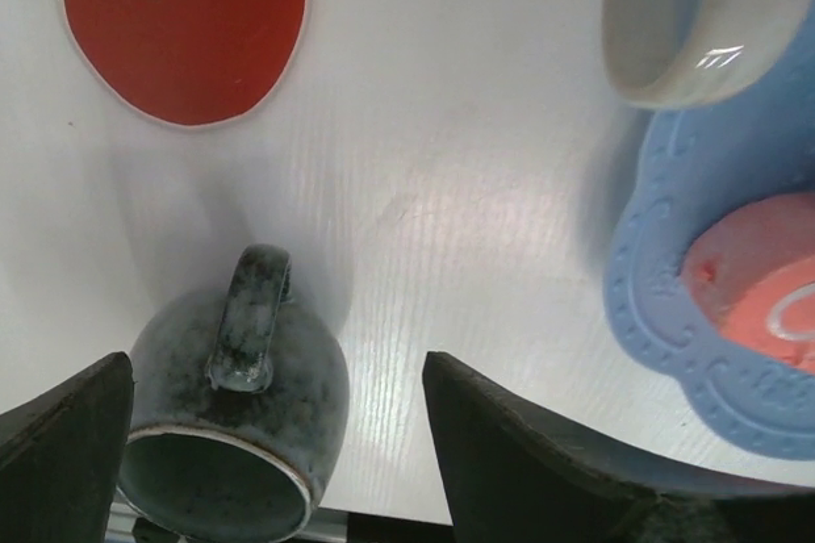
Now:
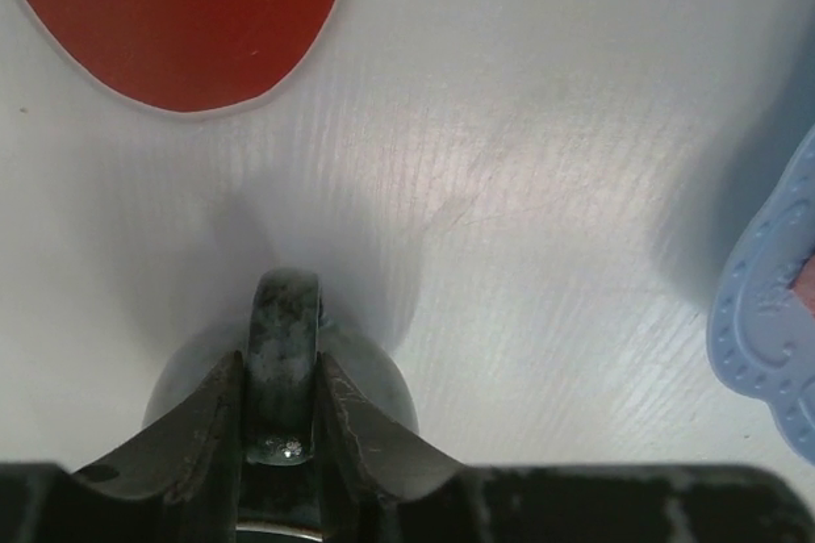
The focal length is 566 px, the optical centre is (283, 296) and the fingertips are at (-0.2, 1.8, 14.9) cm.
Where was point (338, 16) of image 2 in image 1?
[298, 55]
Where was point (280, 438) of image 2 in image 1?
[240, 367]
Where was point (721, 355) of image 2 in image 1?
[621, 331]
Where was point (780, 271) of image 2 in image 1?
[664, 260]
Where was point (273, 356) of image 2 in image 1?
[246, 301]
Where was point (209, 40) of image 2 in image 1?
[205, 72]
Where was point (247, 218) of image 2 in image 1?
[233, 209]
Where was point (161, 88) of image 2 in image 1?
[170, 107]
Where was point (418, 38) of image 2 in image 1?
[360, 72]
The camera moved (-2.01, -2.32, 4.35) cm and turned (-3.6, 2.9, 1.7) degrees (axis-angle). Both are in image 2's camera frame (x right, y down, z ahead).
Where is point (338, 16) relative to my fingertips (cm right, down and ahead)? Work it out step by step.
Same point in image 1: (298, 55)
Lens distortion: small
Corrected for the turn = (298, 55) rotated by (3.6, -2.9, -1.7) degrees = (261, 12)
Parallax in x = 261 − 338 = -77 px
Pixels from centre = 261 − 283 = -22 px
Depth = (focal length × move right − pixels from centre × move ahead) ÷ parallax = (566 × (-2.01) − (-22) × 4.35) ÷ (-77) = (-1137.66 − (-95.7)) ÷ (-77) = -1041.96 ÷ (-77) = 13.5 cm
Right of the camera = (x − centre x) × depth ÷ focal length = (338 − 283) × 13.5 ÷ 566 = 1.3 cm
Down from the camera = (y − centre y) × depth ÷ focal length = (16 − 296) × 13.5 ÷ 566 = -6.7 cm
From the fingertips = (right, down, depth) − fingertips = (1.3, -6.7, 13.5) − (-0.2, 1.8, 14.9) = (1.5, -8.5, -1.4) cm
Between the fingers? no
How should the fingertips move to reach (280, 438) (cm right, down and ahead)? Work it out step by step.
Same point in image 1: (240, 367)
Lens distortion: small
Corrected for the turn = (240, 367) rotated by (3.6, -2.9, -1.7) degrees = (213, 333)
Parallax in y = 333 − 438 = -105 px
Pixels from centre = 333 − 296 = 37 px
Depth = (focal length × move down − pixels from centre × move ahead) ÷ parallax = (566 × (-2.32) − 37 × 4.35) ÷ (-105) = (-1313.12 − 160.95) ÷ (-105) = -1474.07 ÷ (-105) = 14.0 cm
Right of the camera = (x − centre x) × depth ÷ focal length = (280 − 283) × 14.0 ÷ 566 = -0.1 cm
Down from the camera = (y − centre y) × depth ÷ focal length = (438 − 296) × 14.0 ÷ 566 = 3.5 cm
From the fingertips = (right, down, depth) − fingertips = (-0.1, 3.5, 14.0) − (-0.2, 1.8, 14.9) = (0.1, 1.7, -0.9) cm
Between the fingers? yes
